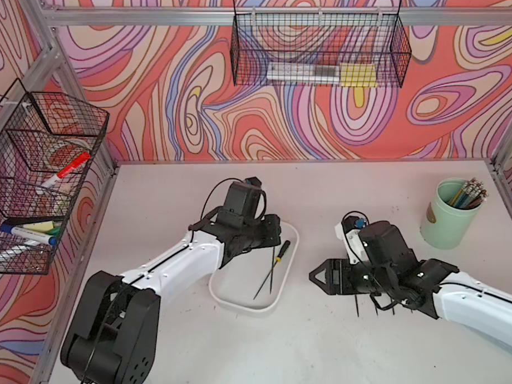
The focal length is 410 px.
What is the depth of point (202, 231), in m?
0.657
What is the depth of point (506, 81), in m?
1.069
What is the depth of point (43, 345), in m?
0.936
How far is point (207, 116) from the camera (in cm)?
114.7
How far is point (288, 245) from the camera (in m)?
1.032
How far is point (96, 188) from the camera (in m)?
1.205
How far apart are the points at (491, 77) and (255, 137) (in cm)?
65.5
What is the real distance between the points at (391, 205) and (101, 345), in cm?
83.6
